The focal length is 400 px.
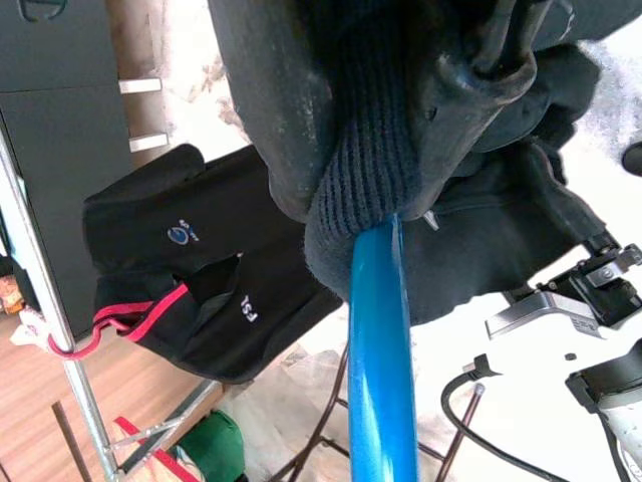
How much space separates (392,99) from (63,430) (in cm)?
143.1

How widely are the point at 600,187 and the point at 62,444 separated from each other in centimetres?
153.5

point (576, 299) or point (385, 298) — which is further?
point (576, 299)

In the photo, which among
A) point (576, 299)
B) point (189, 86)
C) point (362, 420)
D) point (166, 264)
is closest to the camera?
point (362, 420)

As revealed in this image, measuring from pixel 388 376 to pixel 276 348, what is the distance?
694 mm

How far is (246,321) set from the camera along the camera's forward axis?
0.699 meters

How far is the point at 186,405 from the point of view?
0.863 metres

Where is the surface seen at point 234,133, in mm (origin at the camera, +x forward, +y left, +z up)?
(1238, 275, 357)

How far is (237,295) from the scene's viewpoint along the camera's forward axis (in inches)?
27.77

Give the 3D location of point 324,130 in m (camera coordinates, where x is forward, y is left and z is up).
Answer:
(0.062, 0.000, 0.018)

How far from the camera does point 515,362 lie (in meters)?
0.230

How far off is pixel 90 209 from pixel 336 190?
2.333ft

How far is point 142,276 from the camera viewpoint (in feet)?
2.112

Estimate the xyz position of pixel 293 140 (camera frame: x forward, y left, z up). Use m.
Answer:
(0.063, 0.005, 0.017)

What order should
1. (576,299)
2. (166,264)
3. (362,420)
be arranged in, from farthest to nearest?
(166,264) > (576,299) > (362,420)

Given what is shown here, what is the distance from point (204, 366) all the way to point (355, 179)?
0.661 metres

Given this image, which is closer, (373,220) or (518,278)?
(373,220)

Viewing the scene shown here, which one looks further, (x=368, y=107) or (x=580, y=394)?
(x=580, y=394)

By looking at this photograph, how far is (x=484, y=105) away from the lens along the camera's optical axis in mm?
61

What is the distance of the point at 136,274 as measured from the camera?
0.641m

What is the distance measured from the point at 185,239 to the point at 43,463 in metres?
0.928

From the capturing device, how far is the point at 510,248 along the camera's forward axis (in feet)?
0.869

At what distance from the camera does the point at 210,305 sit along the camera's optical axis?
66.7 centimetres
